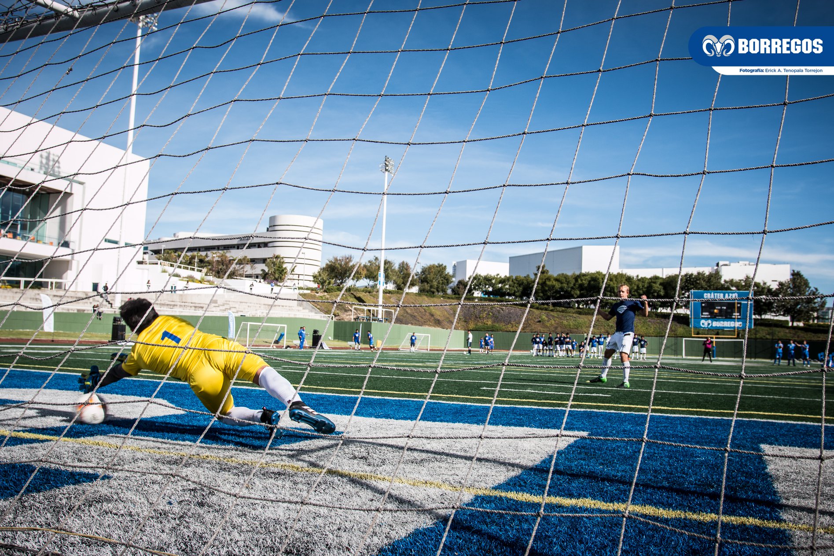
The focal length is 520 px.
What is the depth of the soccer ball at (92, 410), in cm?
392.6
